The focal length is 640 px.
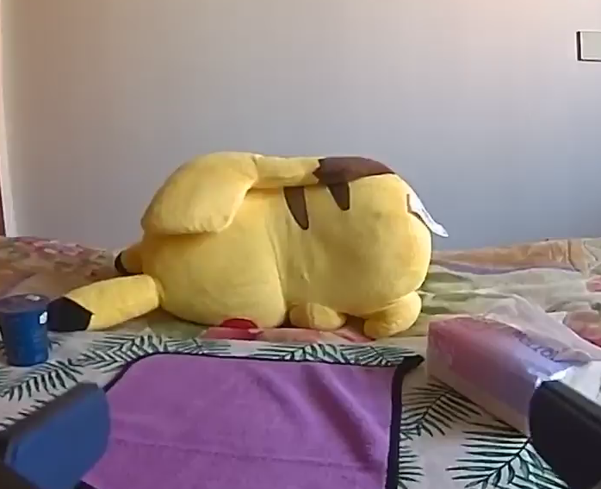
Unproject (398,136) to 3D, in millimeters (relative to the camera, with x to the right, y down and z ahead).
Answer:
(277, -307, 1787)

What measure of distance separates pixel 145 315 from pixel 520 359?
1.660 feet

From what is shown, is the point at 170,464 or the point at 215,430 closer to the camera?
the point at 170,464

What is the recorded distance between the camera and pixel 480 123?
5.664 feet

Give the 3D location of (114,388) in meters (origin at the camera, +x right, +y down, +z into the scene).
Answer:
(-0.182, 0.140, 0.595)

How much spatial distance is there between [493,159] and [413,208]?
1036 mm

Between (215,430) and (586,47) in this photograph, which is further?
(586,47)

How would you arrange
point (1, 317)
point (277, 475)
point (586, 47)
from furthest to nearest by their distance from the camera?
1. point (586, 47)
2. point (1, 317)
3. point (277, 475)

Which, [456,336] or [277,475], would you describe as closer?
[277,475]

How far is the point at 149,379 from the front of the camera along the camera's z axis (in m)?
0.616

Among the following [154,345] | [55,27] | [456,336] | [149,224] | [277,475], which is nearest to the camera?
[277,475]

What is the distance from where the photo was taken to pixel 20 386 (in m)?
0.601

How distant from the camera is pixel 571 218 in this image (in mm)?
1727

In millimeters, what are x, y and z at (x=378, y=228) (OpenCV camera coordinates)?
(96, -19, 784)

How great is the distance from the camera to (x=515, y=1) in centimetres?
162.6

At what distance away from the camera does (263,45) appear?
1801mm

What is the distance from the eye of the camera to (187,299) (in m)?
0.806

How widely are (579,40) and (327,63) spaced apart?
2.383 feet

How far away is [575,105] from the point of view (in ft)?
5.420

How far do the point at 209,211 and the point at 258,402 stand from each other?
0.983ft

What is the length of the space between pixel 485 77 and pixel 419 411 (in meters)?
1.362

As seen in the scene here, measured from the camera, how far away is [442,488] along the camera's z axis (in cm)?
43.1

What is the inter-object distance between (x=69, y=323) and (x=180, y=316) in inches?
5.74
